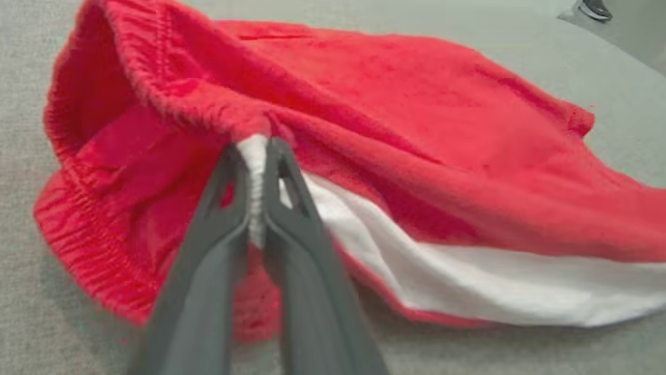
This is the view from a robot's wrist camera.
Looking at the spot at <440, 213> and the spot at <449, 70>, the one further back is the spot at <449, 70>.
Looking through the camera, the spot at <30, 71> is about 18.7 centimetres away.
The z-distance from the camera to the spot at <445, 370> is 17.5 centimetres.
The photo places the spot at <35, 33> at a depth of 20.9 centimetres.
